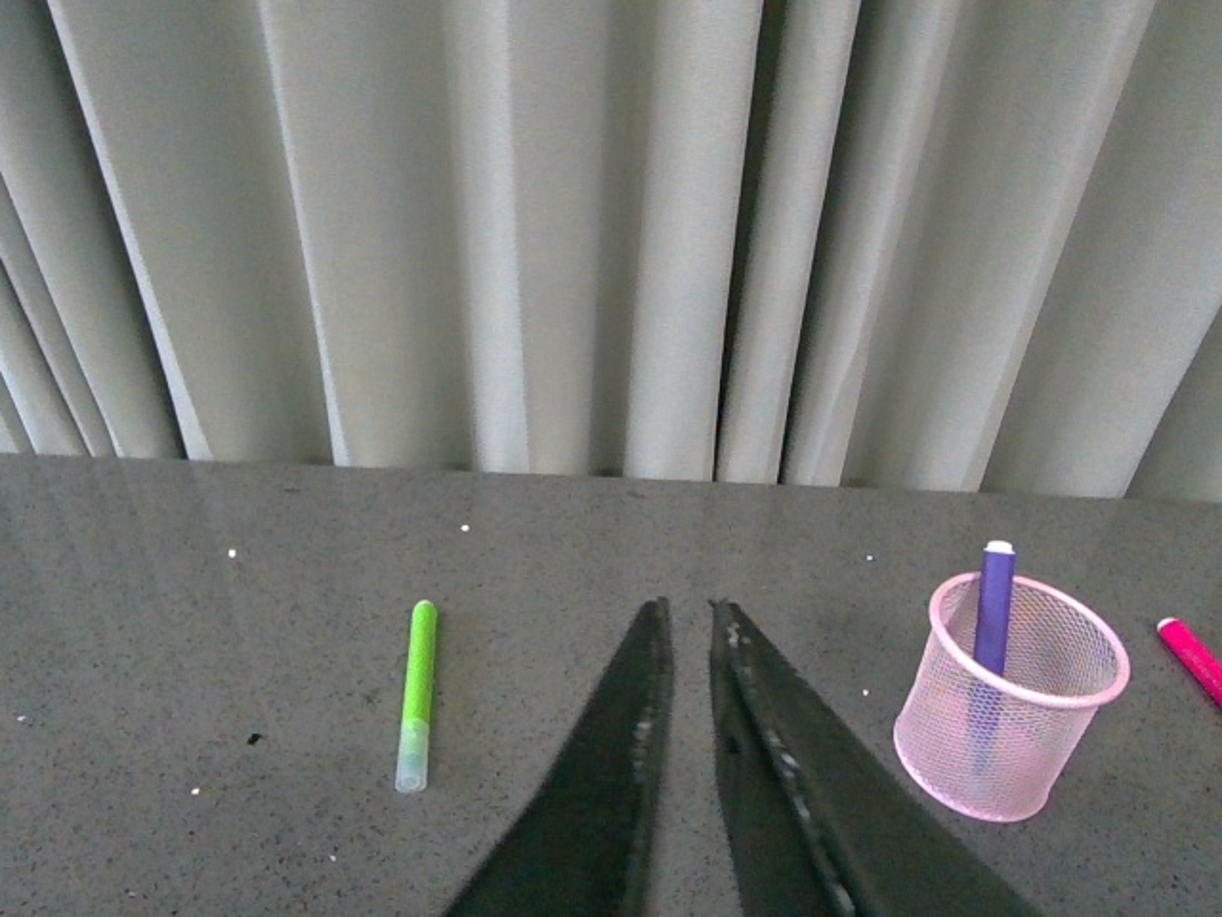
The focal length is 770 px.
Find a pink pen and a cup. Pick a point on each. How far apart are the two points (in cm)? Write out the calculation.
Pink pen: at (1180, 640), depth ≈ 50.3 cm
Cup: at (986, 740), depth ≈ 36.7 cm
Gap in the image plane ≈ 19.8 cm
Depth gap = 50.3 − 36.7 = 13.6 cm
Total distance = √(gap in the image plane² + depth gap²) = √(19.8² + 13.6²) = 24.0 cm
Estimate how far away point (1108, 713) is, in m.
0.459
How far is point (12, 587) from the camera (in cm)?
50.7
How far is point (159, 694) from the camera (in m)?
0.433
